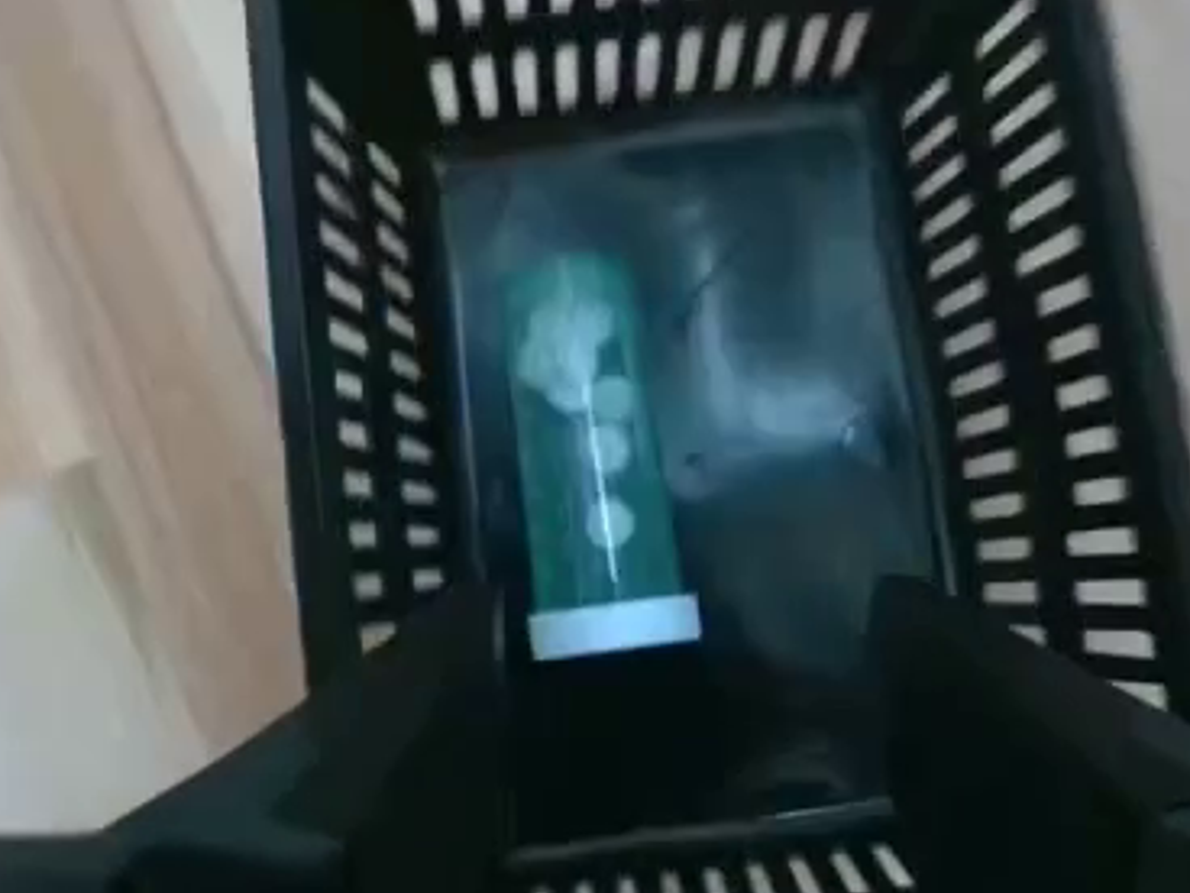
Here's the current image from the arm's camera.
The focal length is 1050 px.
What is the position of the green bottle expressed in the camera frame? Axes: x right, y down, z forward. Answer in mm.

(5, 24, 162)

